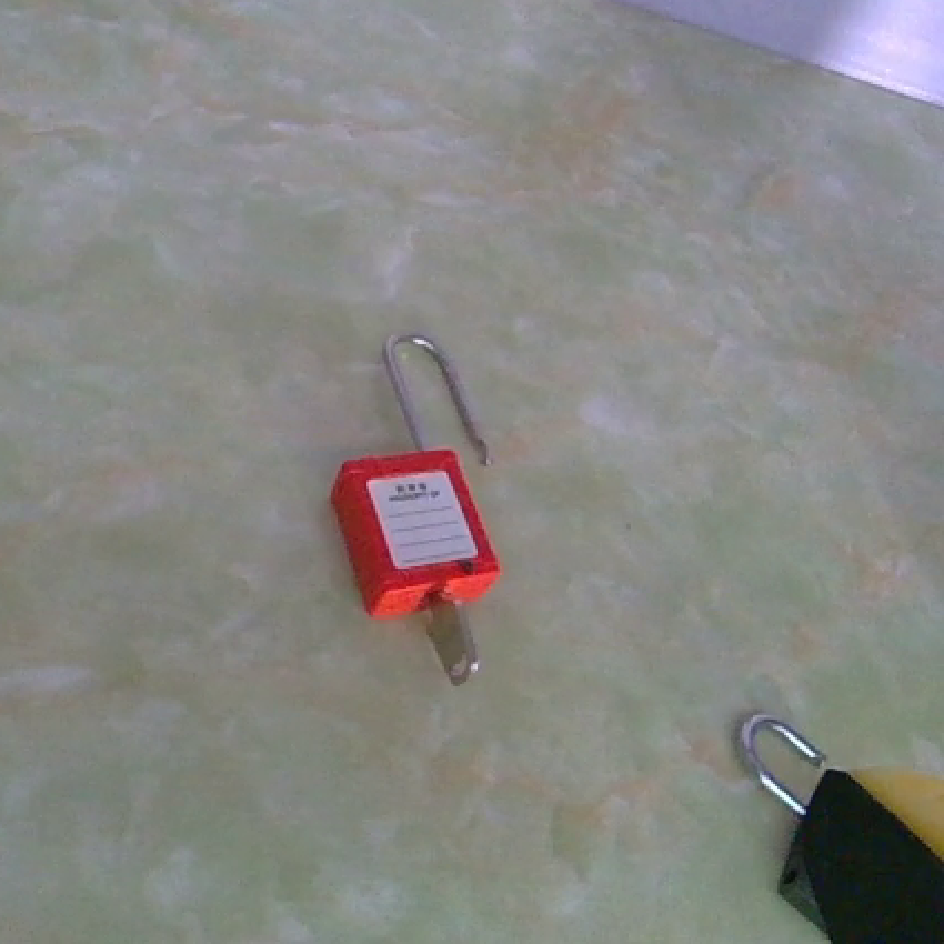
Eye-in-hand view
The left/right displacement of the key at (454, 640) relative to the tool tip is 0.018 meters right.
Moving straight along its axis, the tool tip reaches the level of the key at (454, 640) after 0.135 meters.
